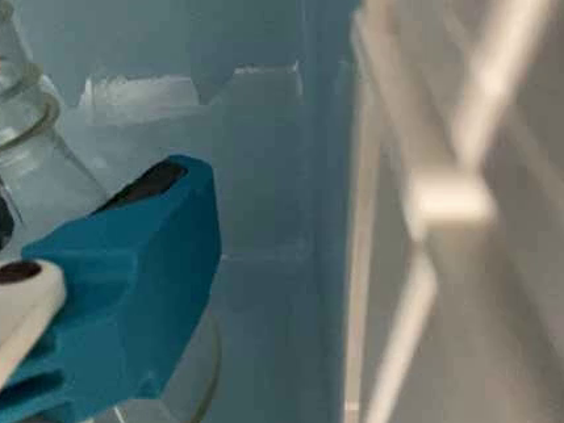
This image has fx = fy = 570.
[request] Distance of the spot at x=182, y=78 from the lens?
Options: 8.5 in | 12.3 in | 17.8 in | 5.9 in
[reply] 8.5 in
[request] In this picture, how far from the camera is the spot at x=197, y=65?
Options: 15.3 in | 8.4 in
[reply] 8.4 in
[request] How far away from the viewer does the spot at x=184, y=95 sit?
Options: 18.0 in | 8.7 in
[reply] 8.7 in
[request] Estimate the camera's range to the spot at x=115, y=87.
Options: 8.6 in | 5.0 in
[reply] 8.6 in
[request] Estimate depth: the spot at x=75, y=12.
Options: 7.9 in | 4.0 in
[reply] 7.9 in
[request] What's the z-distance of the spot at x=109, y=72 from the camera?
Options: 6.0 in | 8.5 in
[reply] 8.5 in
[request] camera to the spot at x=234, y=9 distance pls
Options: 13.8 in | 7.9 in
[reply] 7.9 in
